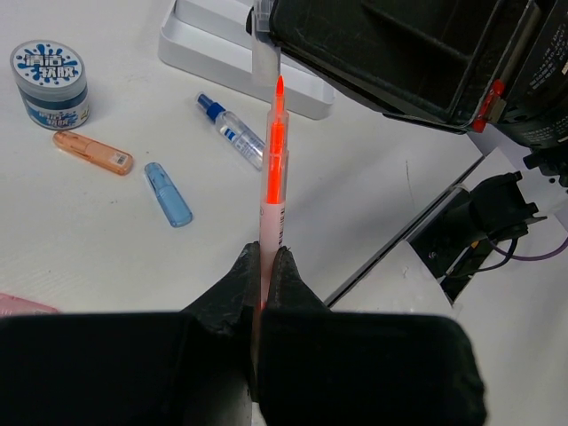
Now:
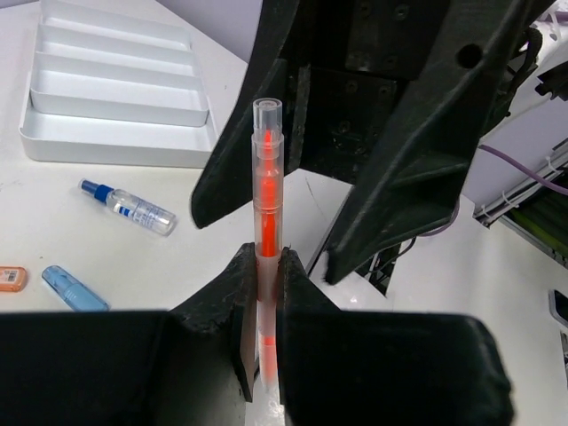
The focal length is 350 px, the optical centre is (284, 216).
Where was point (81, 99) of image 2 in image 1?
[219, 16]
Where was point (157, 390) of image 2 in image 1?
on the gripper
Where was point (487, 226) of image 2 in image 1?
out of view
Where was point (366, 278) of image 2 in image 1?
[438, 280]
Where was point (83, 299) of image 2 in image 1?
[173, 202]
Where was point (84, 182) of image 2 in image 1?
[201, 95]
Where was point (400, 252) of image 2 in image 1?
[481, 268]
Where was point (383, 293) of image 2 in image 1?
[451, 301]
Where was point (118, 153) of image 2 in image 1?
[239, 77]
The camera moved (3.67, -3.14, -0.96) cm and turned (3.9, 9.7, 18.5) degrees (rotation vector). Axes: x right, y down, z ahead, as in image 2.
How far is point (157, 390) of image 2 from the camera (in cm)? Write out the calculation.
Match in image 1: it moves with the camera, so can't triangulate
Estimated depth ≈ 3.7 cm
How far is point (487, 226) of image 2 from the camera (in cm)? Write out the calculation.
Match in image 1: out of view, so can't triangulate
Estimated depth ≈ 82.2 cm
